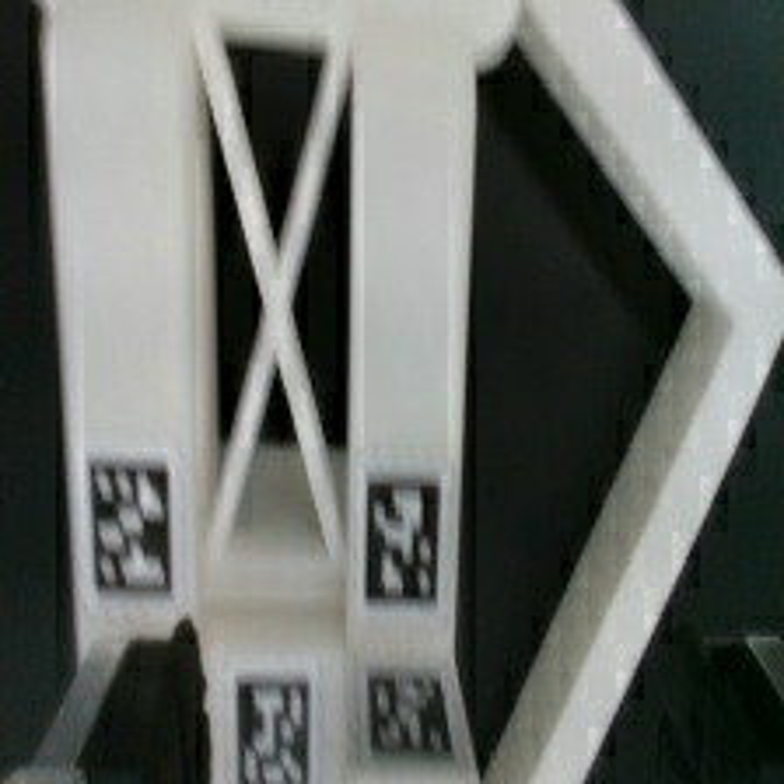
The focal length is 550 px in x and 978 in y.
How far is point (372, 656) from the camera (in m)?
0.15
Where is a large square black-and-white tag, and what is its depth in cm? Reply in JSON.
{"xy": [127, 498], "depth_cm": 14.0}
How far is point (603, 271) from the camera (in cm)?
24.4
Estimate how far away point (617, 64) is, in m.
0.20
